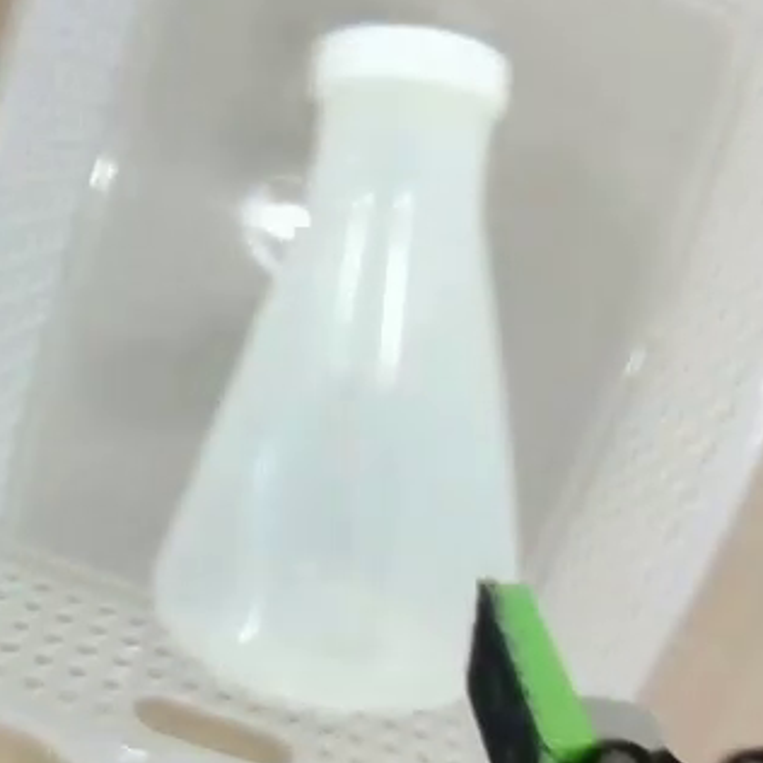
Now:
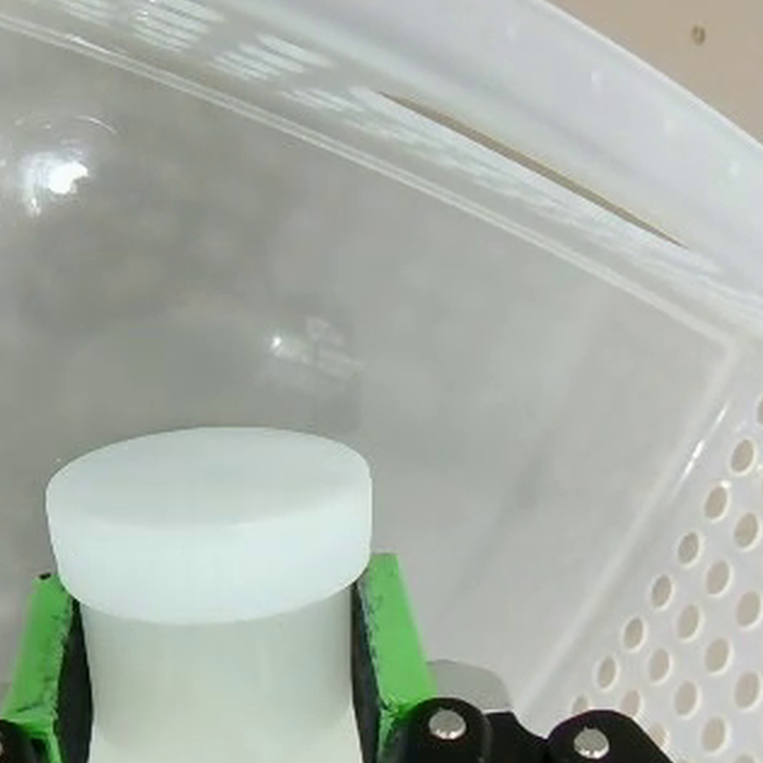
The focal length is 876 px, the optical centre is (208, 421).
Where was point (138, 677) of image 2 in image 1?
[352, 126]
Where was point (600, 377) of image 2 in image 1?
[640, 45]
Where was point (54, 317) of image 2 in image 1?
[294, 3]
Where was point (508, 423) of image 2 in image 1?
[583, 73]
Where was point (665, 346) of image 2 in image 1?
[681, 26]
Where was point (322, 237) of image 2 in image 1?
out of view
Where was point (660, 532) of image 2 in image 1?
[714, 164]
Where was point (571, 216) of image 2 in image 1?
out of view
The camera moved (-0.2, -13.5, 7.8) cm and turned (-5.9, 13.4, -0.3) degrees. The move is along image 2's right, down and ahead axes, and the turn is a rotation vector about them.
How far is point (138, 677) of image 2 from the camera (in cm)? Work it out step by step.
Same point in image 1: (352, 126)
Lens distortion: too large to triangulate
Depth ~ 12.8 cm
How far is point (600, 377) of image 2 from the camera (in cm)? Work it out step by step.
Same point in image 1: (640, 45)
Lens distortion: too large to triangulate
Depth ~ 17.2 cm
